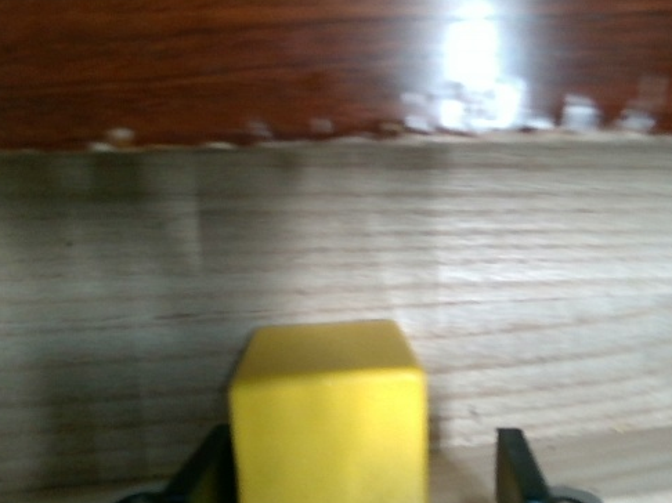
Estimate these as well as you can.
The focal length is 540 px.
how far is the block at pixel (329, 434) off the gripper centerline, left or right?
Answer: Left by 10 millimeters
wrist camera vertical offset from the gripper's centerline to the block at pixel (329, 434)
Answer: Up by 17 millimeters
